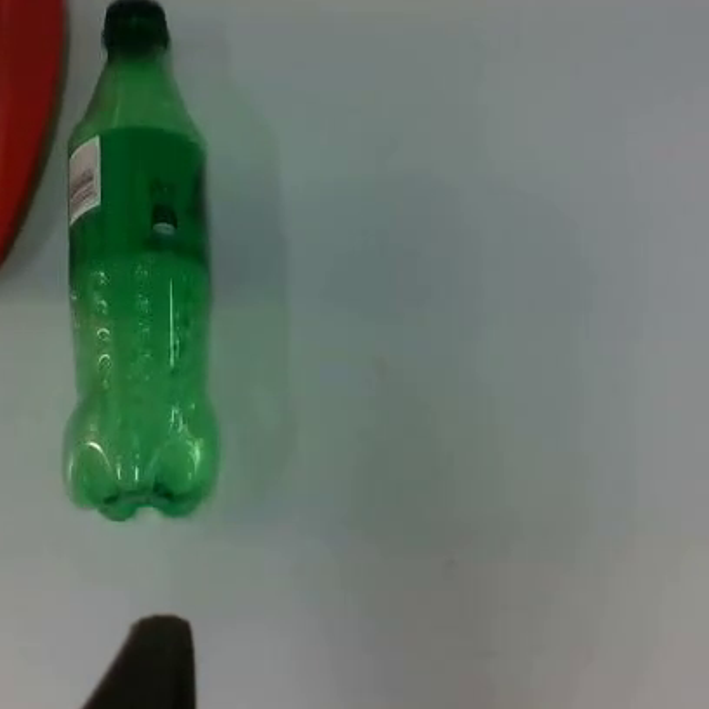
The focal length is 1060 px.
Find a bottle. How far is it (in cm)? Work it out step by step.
Position in the image: (141, 447)
Endpoints: (70, 258), (207, 258)
Size in the image = 207 - 70 = 137 px
Real size ~ 5.7 cm
Depth = focal length * real size / size in the image = 1060 * 5.7 / 137 = 44.1 cm
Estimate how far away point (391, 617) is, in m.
0.426
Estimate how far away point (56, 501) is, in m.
0.453
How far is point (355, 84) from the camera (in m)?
0.519
